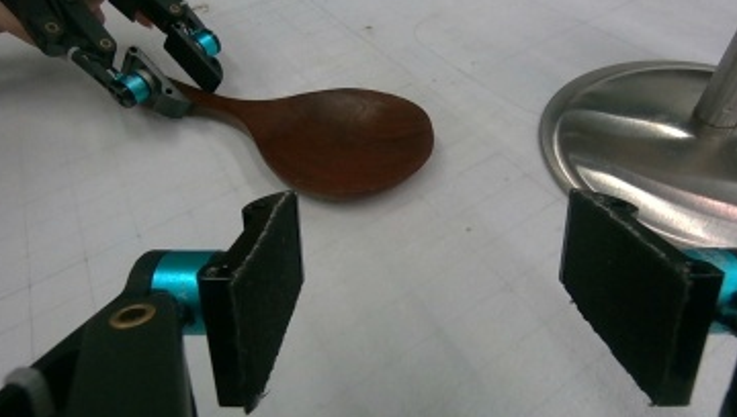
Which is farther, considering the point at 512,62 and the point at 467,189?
the point at 512,62

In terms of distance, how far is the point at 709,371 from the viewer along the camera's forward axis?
13.9 centimetres

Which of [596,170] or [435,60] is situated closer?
[596,170]

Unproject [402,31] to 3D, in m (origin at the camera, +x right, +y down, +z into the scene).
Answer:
(0.024, -0.126, 0.313)

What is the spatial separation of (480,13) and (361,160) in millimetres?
177

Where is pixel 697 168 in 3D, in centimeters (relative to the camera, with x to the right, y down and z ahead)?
(14.1, -1.7, 18.4)

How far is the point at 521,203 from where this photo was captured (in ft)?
0.641

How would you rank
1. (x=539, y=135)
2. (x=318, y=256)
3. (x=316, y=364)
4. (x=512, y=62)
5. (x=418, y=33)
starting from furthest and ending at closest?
1. (x=418, y=33)
2. (x=512, y=62)
3. (x=539, y=135)
4. (x=318, y=256)
5. (x=316, y=364)

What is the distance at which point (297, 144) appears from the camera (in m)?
0.231

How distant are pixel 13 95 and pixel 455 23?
312 mm

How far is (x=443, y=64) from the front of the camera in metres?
0.278

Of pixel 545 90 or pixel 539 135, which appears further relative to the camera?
pixel 545 90

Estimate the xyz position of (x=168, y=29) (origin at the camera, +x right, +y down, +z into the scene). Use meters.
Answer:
(-0.117, -0.105, 0.264)

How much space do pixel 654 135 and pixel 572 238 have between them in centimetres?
14.2

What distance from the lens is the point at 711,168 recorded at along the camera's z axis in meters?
0.183

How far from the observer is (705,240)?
0.165 metres

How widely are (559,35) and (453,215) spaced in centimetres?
17.0

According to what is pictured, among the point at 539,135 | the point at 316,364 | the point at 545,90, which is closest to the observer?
the point at 316,364

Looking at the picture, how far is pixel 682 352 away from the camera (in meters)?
0.067

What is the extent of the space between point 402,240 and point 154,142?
0.163 m

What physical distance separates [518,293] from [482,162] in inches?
2.88

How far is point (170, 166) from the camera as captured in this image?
24.3cm

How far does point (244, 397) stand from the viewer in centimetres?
7.0
